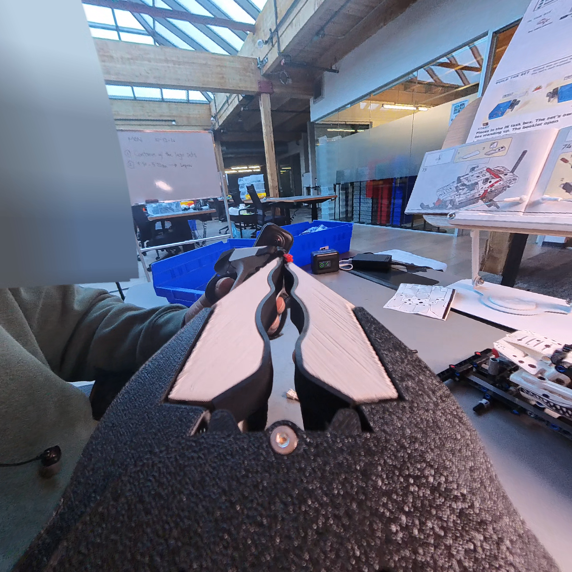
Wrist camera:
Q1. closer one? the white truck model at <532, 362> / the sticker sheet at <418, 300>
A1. The white truck model.

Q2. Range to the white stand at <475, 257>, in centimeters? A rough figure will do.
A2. About 47 centimeters.

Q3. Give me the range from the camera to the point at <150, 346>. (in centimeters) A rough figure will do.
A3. About 31 centimeters.

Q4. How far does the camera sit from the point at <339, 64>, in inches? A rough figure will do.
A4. About 189 inches.

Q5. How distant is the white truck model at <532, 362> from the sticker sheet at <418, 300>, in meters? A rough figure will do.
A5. About 0.27 meters.

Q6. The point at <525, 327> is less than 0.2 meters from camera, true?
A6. Nope.

